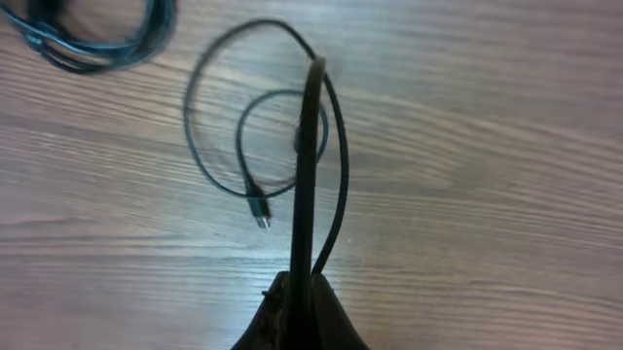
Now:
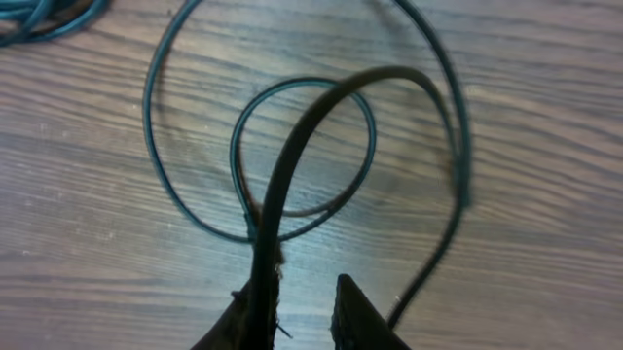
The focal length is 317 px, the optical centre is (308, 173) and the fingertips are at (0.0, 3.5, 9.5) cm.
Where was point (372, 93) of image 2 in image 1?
[323, 99]
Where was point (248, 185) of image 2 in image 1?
[246, 161]
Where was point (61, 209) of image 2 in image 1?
[113, 183]
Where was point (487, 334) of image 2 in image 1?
[412, 266]
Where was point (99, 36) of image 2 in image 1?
[154, 66]
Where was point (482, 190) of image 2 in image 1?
[397, 161]
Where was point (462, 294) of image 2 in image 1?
[393, 235]
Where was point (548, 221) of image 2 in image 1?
[439, 180]
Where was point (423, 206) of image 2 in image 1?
[362, 172]
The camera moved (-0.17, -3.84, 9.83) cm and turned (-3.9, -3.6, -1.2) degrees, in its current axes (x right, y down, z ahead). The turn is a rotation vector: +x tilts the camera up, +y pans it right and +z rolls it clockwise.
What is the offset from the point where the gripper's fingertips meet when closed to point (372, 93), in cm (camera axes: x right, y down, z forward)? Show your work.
Match in image 1: (323, 99)
Lens distortion: small
Without the rotation = (323, 99) rotated by (3.9, 3.6, 1.2) degrees = (345, 76)
Shift in x = 345 - 372 = -27 px
Pixels from centre = 345 - 308 = 37 px
Depth = (focal length * move right - pixels from centre * move ahead) / shift = (317 * (-0.17) - 37 * 9.83) / (-27) = (-53.89 - 363.71) / (-27) = -417.6 / (-27) = 15.5 cm
Right of the camera = (x - centre x) * depth / focal length = (372 - 308) * 15.5 / 317 = 3.1 cm
Down from the camera = (y - centre y) * depth / focal length = (93 - 173) * 15.5 / 317 = -3.9 cm
From the fingertips = (right, down, depth) - fingertips = (3.1, -3.9, 15.5) - (0.0, 3.5, 9.5) = (3.1, -7.4, 6.0) cm
Is that point where the fingertips would close? no
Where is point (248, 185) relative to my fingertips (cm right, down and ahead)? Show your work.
Match in image 1: (246, 161)
Lens distortion: small
Without the rotation = (246, 161) rotated by (3.9, 3.6, 1.2) degrees = (267, 138)
Shift in y = 138 - 185 = -47 px
Pixels from centre = 138 - 173 = -35 px
Depth = (focal length * move down - pixels from centre * move ahead) / shift = (317 * (-3.84) - (-35) * 9.83) / (-47) = (-1217.28 - (-344.05)) / (-47) = -873.23 / (-47) = 18.6 cm
Right of the camera = (x - centre x) * depth / focal length = (248 - 308) * 18.6 / 317 = -3.5 cm
Down from the camera = (y - centre y) * depth / focal length = (185 - 173) * 18.6 / 317 = 0.7 cm
From the fingertips = (right, down, depth) - fingertips = (-3.5, 0.7, 18.6) - (0.0, 3.5, 9.5) = (-3.5, -2.8, 9.1) cm
Is that point where the fingertips would close? no
